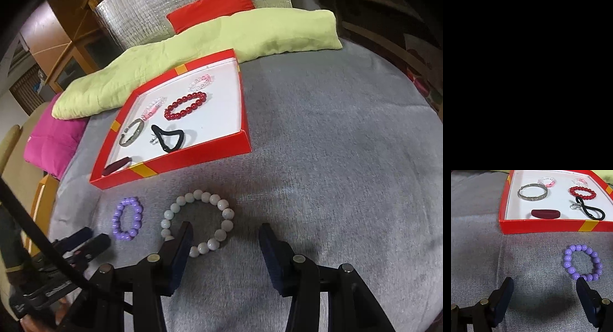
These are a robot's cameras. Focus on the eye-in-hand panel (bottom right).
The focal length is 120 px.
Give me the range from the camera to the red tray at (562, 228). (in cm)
16.4
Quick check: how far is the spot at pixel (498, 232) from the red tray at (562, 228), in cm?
9.8
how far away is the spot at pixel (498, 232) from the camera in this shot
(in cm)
16.9
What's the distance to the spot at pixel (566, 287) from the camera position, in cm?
12.8
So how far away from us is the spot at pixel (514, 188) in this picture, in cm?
23.0
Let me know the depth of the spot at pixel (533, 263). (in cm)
14.4
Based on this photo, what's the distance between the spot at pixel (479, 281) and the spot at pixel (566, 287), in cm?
10.7
